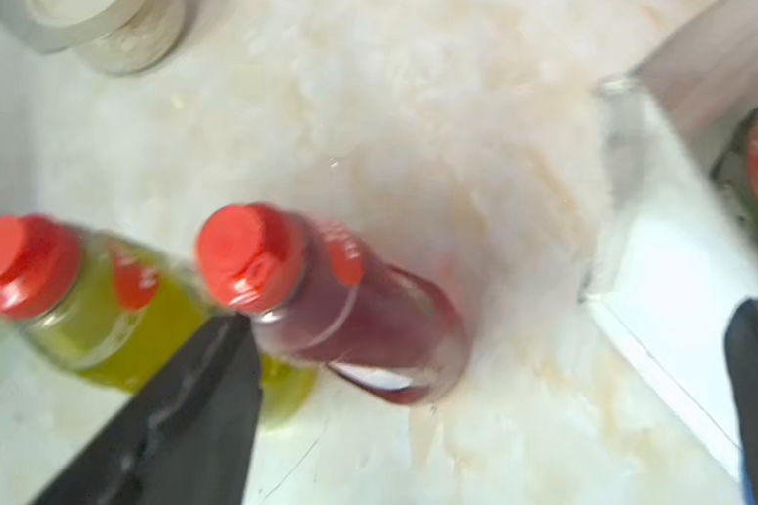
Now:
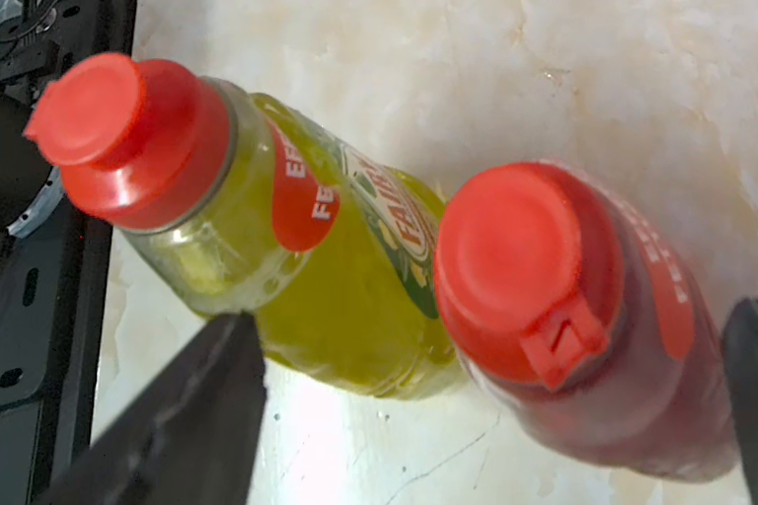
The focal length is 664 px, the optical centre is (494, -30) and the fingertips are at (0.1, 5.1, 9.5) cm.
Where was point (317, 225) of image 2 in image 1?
[146, 291]
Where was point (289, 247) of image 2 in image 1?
[129, 308]
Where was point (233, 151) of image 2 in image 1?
[84, 258]
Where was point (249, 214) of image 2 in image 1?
[99, 295]
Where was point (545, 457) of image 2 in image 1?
[360, 435]
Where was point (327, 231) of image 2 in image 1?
[153, 294]
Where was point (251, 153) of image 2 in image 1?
[96, 259]
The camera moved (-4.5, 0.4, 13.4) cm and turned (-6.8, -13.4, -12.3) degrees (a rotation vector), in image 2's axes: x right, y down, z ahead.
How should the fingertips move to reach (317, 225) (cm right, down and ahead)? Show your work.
Same point in image 1: (146, 291)
Lens distortion: small, but non-square pixels can throw off triangulation
Depth by eye ≈ 15.1 cm
Right of the camera ≈ -4.0 cm
Down from the camera ≈ 5.4 cm
Offset = (right, down, depth) - fingertips = (-4.0, 5.4, 15.1) - (0.1, 5.1, 9.5) = (-4.1, 0.3, 5.6) cm
If I closed now, would that point be between the fingertips? no
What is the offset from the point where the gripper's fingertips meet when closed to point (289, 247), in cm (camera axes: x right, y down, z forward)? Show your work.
Same point in image 1: (129, 308)
Lens distortion: small, but non-square pixels can throw off triangulation
Depth by eye ≈ 14.6 cm
Right of the camera ≈ -4.5 cm
Down from the camera ≈ 5.7 cm
Offset = (right, down, depth) - fingertips = (-4.5, 5.7, 14.6) - (0.1, 5.1, 9.5) = (-4.6, 0.6, 5.1) cm
If I closed now, would that point be between the fingertips? no
